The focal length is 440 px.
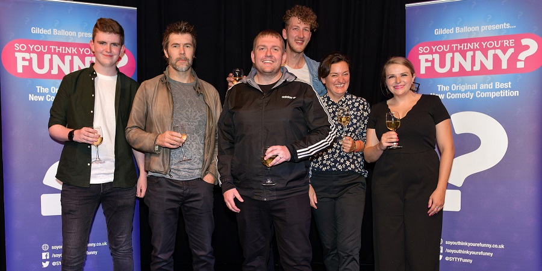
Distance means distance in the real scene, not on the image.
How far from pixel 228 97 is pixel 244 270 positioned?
118 cm

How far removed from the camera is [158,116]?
10.5 ft

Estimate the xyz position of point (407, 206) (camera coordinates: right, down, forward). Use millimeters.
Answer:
(952, 498, 3104)

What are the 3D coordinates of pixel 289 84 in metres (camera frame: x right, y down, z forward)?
(0.12, -0.35, 2.99)

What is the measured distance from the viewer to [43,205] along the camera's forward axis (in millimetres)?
3980

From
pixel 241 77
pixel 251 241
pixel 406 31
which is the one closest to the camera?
pixel 251 241

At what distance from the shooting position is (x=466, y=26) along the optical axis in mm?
3975

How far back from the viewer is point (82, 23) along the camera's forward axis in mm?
4082

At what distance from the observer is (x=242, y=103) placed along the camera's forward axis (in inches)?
116

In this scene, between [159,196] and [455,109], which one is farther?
[455,109]

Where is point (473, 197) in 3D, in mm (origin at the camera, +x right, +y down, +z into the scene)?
(1814, 553, 3980)

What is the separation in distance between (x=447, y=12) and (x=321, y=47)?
1318 mm

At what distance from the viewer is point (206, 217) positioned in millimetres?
3213

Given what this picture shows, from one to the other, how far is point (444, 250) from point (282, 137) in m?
2.23

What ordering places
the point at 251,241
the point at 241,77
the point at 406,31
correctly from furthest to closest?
the point at 406,31 > the point at 241,77 > the point at 251,241

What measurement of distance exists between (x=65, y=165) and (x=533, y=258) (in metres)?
3.86

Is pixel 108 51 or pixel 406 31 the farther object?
pixel 406 31

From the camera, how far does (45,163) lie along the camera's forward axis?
4.00 meters

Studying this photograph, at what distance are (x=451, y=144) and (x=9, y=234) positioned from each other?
3.75 metres

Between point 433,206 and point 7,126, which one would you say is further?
point 7,126

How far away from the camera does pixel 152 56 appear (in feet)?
16.2

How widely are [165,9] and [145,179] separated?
2301mm

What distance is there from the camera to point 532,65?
3777mm
